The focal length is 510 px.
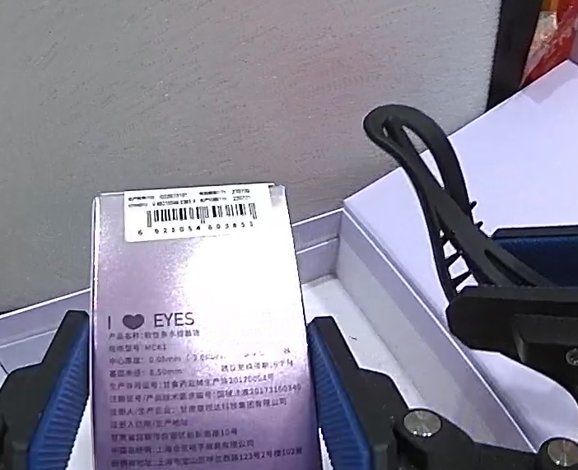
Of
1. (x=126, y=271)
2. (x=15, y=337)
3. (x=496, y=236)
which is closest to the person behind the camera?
(x=126, y=271)

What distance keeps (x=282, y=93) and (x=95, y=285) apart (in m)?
0.181

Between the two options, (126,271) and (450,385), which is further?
(450,385)

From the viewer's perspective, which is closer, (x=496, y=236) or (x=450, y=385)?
(x=496, y=236)

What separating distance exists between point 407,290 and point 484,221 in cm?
5.9

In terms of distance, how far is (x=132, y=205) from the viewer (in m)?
0.119

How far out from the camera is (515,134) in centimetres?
29.8

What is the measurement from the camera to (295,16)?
0.783 feet

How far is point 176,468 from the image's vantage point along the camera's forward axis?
9.6cm

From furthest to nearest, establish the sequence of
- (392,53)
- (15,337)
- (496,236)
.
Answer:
(392,53), (15,337), (496,236)

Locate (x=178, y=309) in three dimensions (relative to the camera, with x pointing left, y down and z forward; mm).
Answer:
(25, 17, 111)

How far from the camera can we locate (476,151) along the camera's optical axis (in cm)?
29.7

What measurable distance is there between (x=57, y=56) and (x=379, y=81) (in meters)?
0.175

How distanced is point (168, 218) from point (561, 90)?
0.312m

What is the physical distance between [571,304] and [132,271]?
0.103 m

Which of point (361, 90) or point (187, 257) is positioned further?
point (361, 90)

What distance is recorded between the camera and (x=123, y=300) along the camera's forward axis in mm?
109

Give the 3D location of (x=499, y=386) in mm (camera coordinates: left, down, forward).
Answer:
(-100, 71, 215)

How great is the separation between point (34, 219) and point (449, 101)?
262mm

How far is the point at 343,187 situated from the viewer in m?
0.310

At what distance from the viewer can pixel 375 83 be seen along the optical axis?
0.275m

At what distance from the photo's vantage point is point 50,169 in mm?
250

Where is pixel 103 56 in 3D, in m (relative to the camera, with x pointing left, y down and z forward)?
(0.089, -0.088, 0.224)
